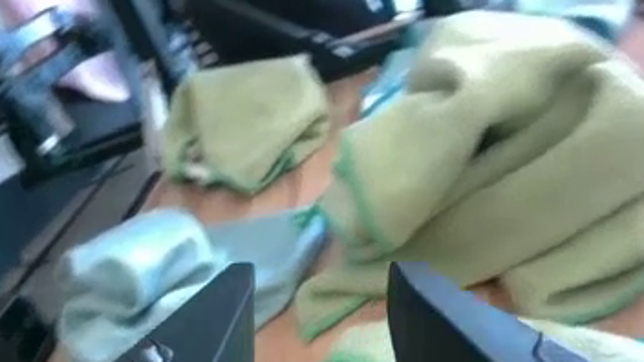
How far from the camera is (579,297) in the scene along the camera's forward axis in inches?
11.63

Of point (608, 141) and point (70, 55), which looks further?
point (70, 55)

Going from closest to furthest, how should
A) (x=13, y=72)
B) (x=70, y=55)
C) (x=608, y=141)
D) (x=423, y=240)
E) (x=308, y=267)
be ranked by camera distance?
(x=608, y=141) < (x=423, y=240) < (x=308, y=267) < (x=13, y=72) < (x=70, y=55)

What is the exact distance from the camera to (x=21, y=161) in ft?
2.995

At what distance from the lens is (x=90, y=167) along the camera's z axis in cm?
93.7

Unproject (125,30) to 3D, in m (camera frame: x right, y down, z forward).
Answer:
(-0.254, -0.194, 0.754)

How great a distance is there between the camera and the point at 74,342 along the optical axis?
354 mm

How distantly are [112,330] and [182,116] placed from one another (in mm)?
324

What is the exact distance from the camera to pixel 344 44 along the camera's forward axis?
0.758 m

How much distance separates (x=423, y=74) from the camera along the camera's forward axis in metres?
0.308

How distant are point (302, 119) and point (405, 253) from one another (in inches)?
10.53

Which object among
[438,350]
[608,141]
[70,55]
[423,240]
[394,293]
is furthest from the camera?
[70,55]

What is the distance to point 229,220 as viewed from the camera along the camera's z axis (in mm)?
493

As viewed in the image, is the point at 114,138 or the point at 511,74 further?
the point at 114,138

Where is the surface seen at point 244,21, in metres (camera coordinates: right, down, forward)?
(-0.103, -0.210, 0.778)

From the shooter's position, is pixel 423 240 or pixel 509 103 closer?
pixel 509 103

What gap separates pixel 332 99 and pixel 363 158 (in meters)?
0.407

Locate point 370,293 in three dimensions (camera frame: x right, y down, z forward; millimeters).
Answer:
(27, 65, 345)

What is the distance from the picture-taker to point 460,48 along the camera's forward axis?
0.305 meters

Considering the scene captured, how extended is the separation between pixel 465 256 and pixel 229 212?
0.816 ft

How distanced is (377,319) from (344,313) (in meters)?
0.022

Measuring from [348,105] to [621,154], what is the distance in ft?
1.289

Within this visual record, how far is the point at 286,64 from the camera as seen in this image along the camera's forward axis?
631 mm
